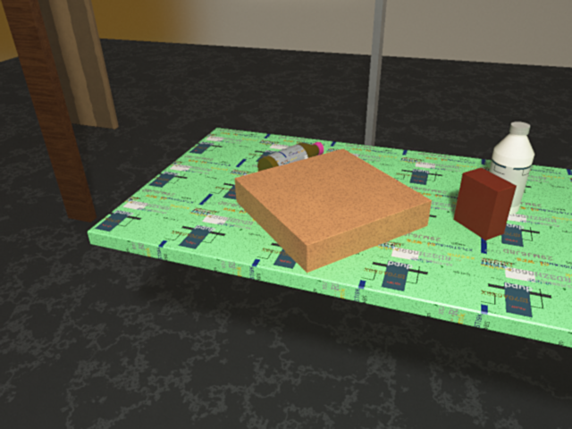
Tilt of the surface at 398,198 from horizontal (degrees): 0
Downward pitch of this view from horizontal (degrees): 32
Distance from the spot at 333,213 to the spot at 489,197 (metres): 0.253
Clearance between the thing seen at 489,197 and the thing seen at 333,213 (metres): 0.055
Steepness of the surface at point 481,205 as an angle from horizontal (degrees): 90
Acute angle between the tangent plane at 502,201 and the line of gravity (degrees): 0
